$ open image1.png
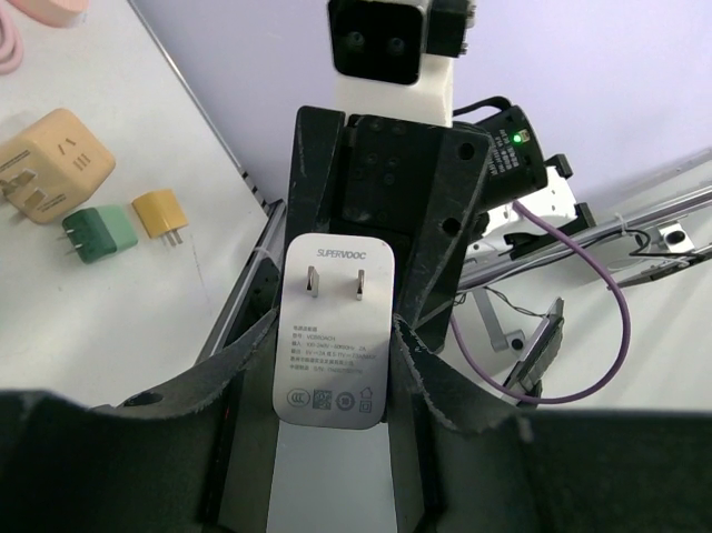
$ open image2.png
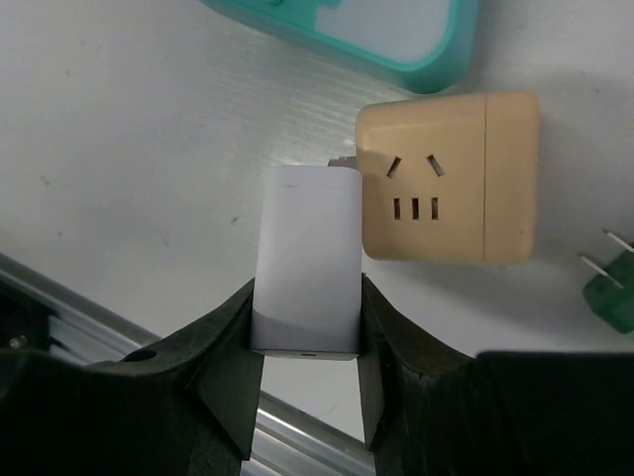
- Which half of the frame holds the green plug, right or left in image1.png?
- Left
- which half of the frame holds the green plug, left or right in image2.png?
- Right
